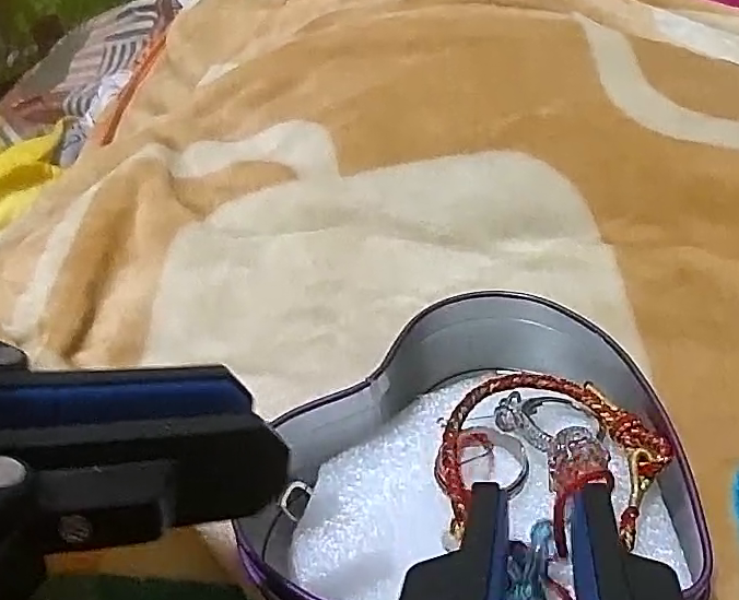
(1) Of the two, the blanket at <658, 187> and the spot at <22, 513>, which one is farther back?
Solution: The blanket at <658, 187>
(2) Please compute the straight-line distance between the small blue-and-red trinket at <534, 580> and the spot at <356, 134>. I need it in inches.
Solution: 7.9 inches
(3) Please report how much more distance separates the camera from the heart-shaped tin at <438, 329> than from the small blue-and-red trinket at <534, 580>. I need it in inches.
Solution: 2.2 inches
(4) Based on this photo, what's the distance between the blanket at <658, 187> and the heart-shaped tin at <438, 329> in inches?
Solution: 4.3 inches
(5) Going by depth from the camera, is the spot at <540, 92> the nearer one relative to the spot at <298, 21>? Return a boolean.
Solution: True
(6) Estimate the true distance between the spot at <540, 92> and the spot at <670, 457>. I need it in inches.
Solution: 6.9 inches
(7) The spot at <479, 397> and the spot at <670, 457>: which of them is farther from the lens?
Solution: The spot at <479, 397>
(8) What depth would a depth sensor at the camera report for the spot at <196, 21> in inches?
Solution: 22.8 inches
